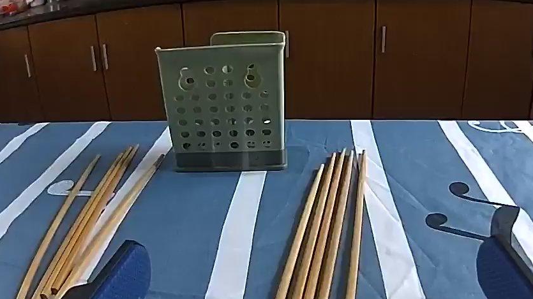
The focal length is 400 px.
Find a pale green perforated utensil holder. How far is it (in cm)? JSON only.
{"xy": [225, 87], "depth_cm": 39.8}
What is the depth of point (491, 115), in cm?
172.4
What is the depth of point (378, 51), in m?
1.568
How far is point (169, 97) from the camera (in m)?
0.399
